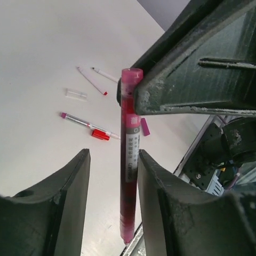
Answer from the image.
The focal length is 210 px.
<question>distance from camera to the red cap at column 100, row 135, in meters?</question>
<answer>0.395 m.</answer>
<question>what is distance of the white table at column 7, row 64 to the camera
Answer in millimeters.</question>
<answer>364 mm.</answer>
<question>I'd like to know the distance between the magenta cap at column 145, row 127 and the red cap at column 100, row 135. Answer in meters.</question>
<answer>0.114 m.</answer>
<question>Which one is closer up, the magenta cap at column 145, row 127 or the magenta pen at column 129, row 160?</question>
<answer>The magenta pen.</answer>
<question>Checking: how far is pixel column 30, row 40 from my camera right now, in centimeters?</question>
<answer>40.8 cm.</answer>
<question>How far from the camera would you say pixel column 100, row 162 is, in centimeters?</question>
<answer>38.3 cm.</answer>
